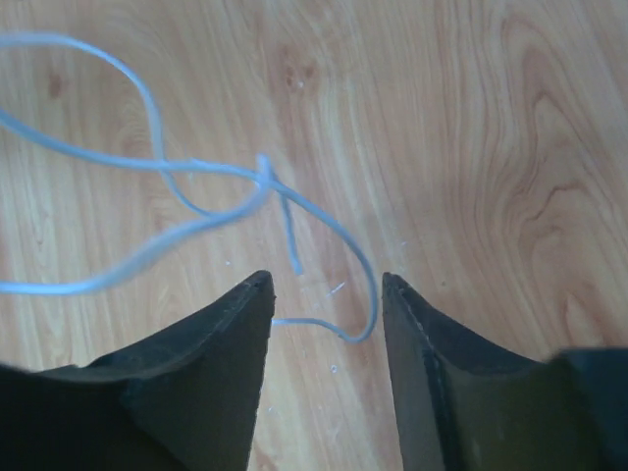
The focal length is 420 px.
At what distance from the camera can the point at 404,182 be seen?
0.190m

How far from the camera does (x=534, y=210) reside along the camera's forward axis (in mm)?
169

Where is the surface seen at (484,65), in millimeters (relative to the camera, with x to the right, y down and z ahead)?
(75, -75, 180)

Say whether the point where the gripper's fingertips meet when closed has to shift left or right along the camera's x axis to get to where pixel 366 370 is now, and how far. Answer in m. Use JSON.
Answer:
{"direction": "right", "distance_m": 0.019}

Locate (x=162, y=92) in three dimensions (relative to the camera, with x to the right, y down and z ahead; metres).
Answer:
(-0.087, -0.082, 0.247)

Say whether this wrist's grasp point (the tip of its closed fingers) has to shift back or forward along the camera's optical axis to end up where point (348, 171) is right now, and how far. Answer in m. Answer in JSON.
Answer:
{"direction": "forward", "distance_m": 0.051}

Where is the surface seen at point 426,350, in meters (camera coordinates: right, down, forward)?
(0.021, 0.022, 0.079)

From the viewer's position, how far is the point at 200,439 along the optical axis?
0.259 feet

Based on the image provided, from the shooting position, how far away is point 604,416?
29mm

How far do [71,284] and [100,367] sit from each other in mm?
222

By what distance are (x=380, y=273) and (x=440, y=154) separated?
0.060 m

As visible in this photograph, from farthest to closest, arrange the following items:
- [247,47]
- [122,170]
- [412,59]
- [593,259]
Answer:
[122,170], [247,47], [412,59], [593,259]

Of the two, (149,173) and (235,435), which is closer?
(235,435)

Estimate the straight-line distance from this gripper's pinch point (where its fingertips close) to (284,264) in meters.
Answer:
0.064

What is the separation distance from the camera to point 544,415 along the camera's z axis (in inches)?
1.46

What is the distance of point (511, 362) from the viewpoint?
69 mm

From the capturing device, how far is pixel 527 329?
16.7 cm

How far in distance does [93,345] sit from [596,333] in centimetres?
25.9

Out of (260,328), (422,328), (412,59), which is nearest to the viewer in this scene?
(422,328)

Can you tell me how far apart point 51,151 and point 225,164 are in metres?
0.130

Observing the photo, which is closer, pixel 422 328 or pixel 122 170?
pixel 422 328

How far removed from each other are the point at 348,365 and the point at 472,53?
15.2cm

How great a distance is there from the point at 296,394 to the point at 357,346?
0.039m

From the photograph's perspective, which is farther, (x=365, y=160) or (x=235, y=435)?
(x=365, y=160)

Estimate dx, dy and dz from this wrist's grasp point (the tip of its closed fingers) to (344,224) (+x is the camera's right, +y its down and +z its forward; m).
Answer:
(0.010, -0.023, 0.050)

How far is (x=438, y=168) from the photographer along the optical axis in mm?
185

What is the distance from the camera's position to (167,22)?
24.9 centimetres
